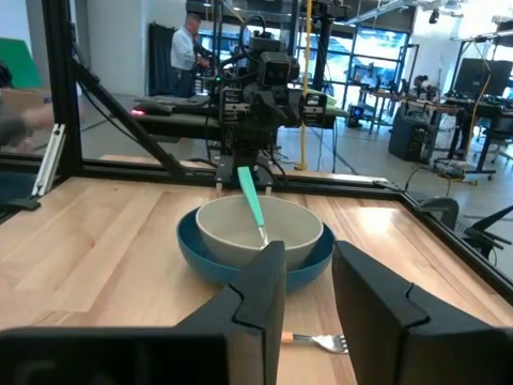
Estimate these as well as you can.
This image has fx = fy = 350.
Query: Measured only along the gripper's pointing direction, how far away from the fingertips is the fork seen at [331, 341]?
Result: Around 19 cm forward.
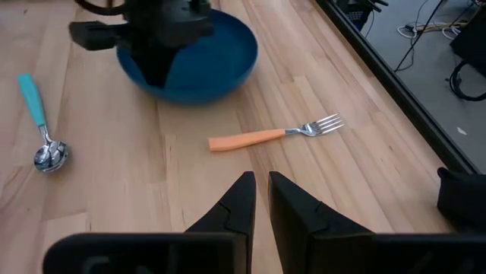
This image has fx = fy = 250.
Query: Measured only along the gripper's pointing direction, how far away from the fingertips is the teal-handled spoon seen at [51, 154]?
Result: Around 18 cm forward.
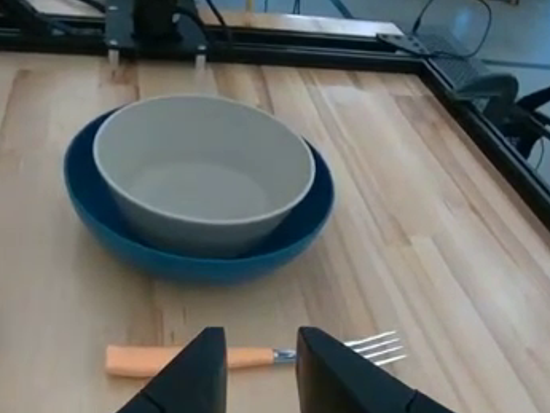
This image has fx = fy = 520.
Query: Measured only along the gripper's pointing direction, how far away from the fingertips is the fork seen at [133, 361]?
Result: Around 19 cm forward.
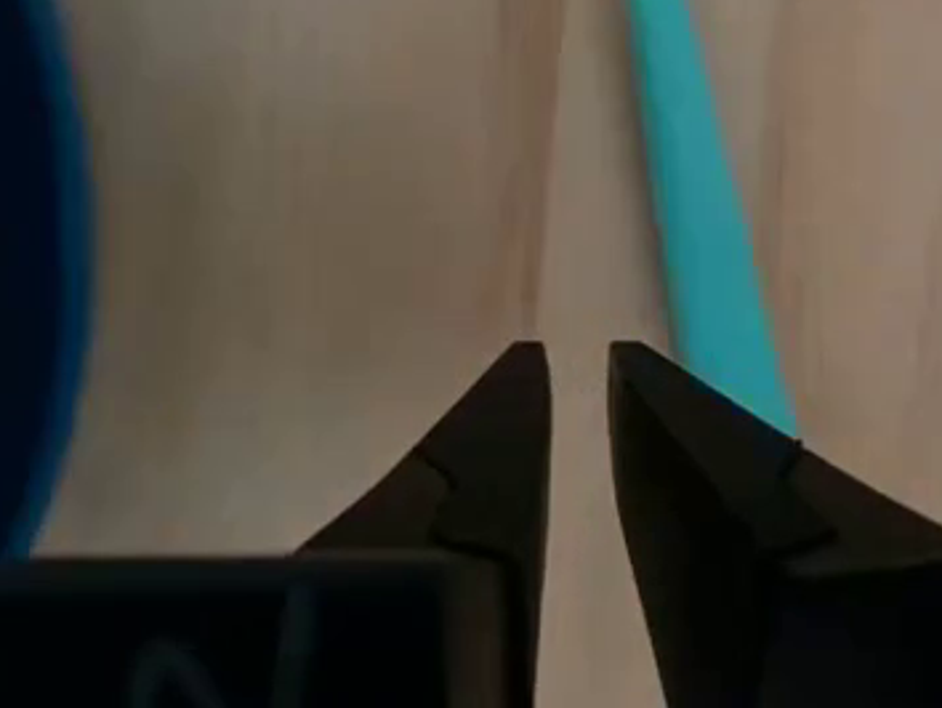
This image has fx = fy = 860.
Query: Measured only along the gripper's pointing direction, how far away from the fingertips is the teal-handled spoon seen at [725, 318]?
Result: Around 6 cm forward.
